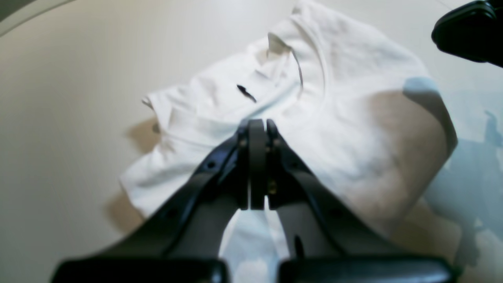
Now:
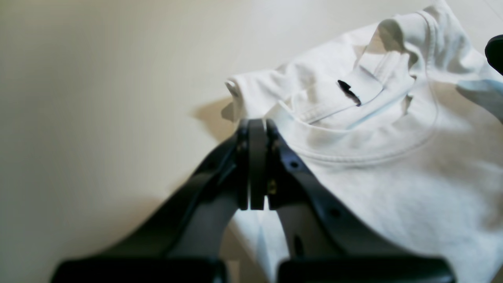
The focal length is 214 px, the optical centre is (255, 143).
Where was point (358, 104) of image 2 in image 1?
[254, 102]
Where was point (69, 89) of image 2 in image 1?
[21, 133]
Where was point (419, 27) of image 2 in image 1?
[301, 26]
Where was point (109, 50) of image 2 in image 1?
[53, 92]
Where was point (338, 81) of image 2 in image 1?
[237, 85]
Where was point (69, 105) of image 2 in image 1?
[22, 147]
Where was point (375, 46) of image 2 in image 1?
[271, 49]
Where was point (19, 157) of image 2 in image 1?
out of view
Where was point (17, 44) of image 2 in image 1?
out of view
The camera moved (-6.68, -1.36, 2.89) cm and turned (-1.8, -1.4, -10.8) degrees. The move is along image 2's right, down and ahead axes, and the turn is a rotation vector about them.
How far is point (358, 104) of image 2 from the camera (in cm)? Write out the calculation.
Match in image 1: (254, 102)
Lens distortion: small
Corrected for the turn = (254, 102) rotated by (1.8, 1.4, 10.8) degrees = (268, 96)
Parallax in x = 268 − 358 = -90 px
Pixels from centre = 268 − 255 = 13 px
Depth = (focal length × move right − pixels from centre × move ahead) ÷ parallax = (214 × (-6.68) − 13 × 2.89) ÷ (-90) = (-1429.52 − 37.57) ÷ (-90) = -1467.09 ÷ (-90) = 16.3 cm
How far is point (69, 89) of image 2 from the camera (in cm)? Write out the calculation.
Match in image 1: (21, 133)
Lens distortion: too large to triangulate
Depth ≈ 22.9 cm
